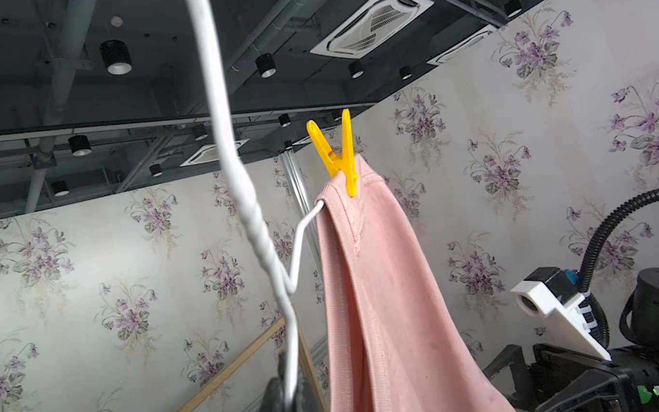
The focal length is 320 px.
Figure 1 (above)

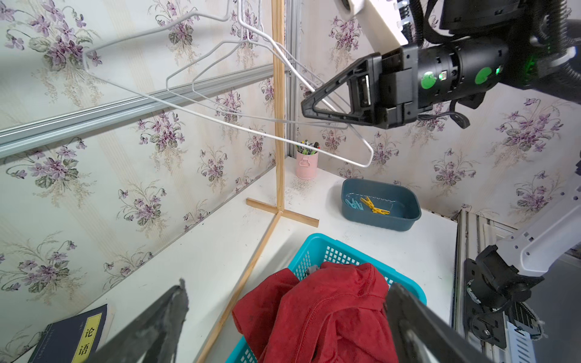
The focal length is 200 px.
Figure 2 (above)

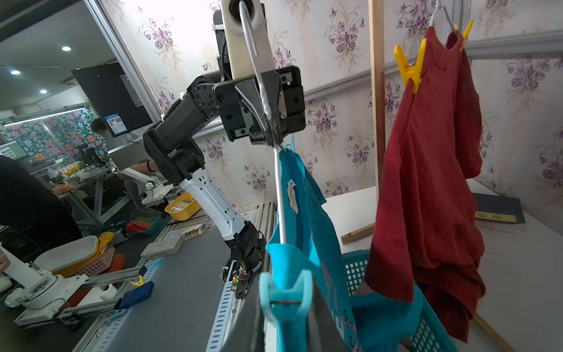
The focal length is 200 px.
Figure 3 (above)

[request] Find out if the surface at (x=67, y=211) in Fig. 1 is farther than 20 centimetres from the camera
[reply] Yes
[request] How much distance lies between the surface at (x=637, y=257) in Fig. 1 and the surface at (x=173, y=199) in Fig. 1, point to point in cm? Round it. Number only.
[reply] 92
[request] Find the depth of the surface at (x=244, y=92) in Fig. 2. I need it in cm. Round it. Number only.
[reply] 72
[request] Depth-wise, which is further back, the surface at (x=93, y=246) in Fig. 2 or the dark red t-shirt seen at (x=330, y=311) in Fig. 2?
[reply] surface at (x=93, y=246) in Fig. 2
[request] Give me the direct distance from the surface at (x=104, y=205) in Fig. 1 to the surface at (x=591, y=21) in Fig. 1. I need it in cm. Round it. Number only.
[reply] 95
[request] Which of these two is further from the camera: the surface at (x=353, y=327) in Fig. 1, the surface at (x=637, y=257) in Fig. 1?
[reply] surface at (x=637, y=257) in Fig. 1
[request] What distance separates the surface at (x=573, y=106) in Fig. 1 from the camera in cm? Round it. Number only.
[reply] 63
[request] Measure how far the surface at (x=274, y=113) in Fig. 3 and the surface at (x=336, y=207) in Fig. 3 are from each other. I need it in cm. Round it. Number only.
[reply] 63
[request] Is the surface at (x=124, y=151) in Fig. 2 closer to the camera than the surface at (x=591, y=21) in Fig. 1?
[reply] Yes
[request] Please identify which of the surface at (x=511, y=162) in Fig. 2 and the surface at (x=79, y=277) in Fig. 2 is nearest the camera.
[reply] surface at (x=79, y=277) in Fig. 2
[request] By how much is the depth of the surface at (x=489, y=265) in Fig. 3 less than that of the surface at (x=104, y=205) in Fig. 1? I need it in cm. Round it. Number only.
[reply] 19
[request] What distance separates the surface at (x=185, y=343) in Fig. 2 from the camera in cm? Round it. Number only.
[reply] 43
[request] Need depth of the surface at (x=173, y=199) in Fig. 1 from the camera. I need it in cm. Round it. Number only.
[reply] 75
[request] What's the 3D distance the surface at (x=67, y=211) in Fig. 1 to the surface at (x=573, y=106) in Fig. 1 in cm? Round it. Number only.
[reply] 96
